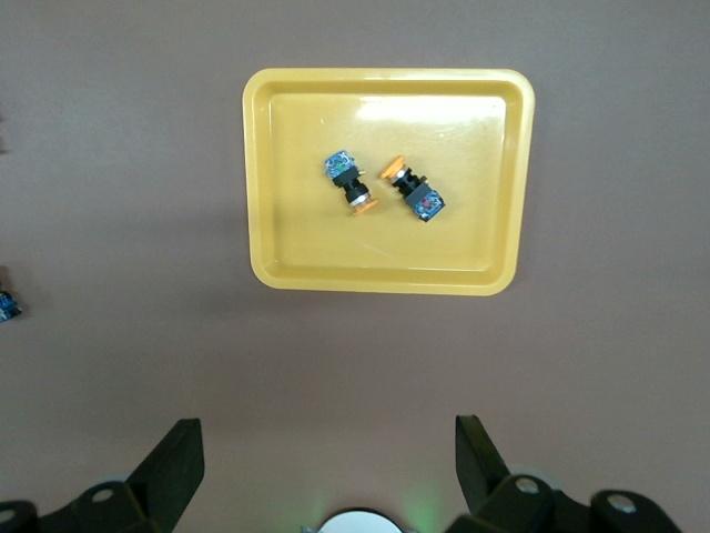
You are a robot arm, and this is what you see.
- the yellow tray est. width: 33.2 cm
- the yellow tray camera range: 52.2 cm
